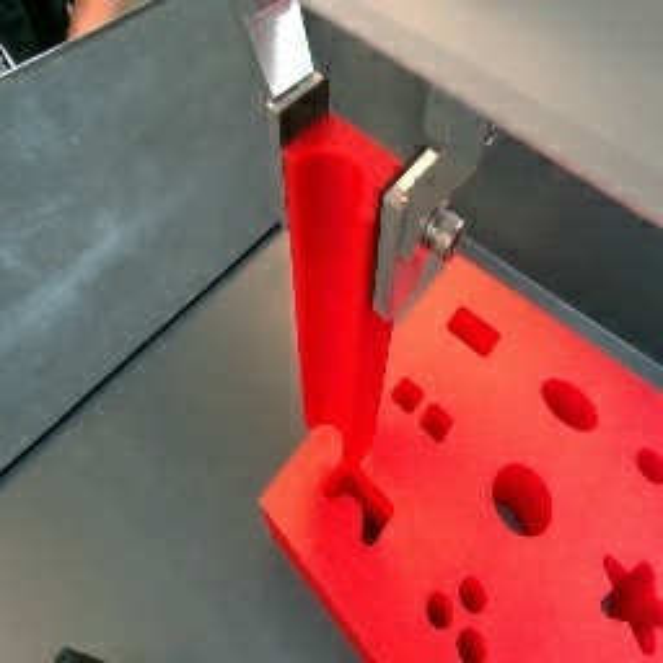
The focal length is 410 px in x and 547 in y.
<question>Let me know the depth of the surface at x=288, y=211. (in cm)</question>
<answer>Approximately 13.4 centimetres</answer>
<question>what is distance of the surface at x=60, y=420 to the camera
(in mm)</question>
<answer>Approximately 344 millimetres</answer>
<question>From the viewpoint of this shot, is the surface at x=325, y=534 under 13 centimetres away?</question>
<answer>No</answer>
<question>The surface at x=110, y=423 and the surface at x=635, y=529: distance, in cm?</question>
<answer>Approximately 38.2 centimetres</answer>
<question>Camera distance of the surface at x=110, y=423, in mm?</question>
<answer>Approximately 342 millimetres</answer>
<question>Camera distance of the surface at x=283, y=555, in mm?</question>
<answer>Approximately 286 millimetres</answer>
